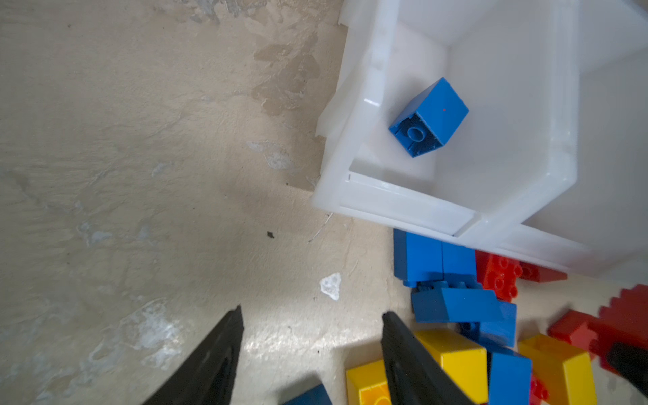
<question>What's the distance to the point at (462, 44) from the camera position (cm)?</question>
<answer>19.1 cm</answer>
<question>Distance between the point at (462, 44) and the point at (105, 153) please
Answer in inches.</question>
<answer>10.7 in</answer>
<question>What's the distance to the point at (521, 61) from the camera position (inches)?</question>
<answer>5.7 in</answer>
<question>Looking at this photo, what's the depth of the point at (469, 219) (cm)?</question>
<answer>15.4 cm</answer>
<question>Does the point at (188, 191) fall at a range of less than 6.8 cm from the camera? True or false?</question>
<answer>false</answer>
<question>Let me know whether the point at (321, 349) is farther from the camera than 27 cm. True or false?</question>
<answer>false</answer>
